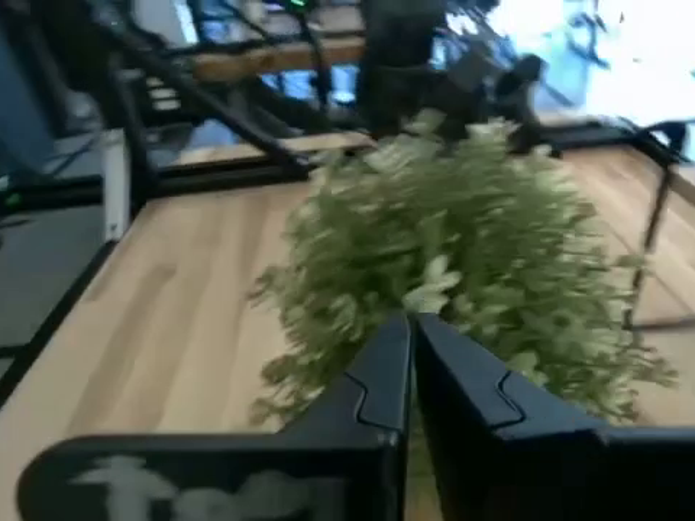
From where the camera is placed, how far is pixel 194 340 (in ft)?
1.44

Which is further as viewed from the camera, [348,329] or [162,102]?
[162,102]

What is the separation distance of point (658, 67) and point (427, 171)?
175.20 inches

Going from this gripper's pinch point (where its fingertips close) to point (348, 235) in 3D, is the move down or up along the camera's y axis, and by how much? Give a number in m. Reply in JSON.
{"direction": "up", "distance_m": 0.028}

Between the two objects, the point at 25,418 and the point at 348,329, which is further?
the point at 25,418

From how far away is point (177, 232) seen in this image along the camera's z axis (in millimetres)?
616

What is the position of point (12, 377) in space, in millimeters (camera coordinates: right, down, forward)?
(-295, 103, 429)

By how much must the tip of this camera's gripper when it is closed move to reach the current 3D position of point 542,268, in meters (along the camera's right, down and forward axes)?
(0.057, -0.014, 0.066)

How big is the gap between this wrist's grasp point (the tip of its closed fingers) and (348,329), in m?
0.07

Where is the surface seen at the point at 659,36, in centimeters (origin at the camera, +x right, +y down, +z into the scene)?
(277.2, -198.8, 393.2)

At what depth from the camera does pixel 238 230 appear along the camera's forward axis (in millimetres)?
599

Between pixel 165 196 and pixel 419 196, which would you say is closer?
pixel 419 196

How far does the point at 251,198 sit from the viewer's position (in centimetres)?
67.0

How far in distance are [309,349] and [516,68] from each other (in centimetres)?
39.7

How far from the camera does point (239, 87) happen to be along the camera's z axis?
164.6cm

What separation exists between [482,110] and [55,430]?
463 millimetres

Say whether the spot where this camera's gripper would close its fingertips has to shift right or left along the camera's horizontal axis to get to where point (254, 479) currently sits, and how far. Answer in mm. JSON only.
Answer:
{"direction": "left", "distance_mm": 24}

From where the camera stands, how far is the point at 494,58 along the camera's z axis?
430 mm

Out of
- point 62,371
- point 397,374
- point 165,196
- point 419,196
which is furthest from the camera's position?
point 165,196

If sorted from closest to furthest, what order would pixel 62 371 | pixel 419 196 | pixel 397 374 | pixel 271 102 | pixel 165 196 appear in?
pixel 397 374
pixel 419 196
pixel 62 371
pixel 165 196
pixel 271 102

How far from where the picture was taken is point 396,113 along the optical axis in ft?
1.66

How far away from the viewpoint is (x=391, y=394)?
0.07 m

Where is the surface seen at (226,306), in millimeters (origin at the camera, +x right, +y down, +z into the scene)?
(-120, 45, 476)

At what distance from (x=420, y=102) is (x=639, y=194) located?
305 mm

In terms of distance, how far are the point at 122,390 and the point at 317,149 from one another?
1.594ft

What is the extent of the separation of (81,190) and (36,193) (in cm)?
6.9

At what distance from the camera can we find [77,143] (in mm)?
3434
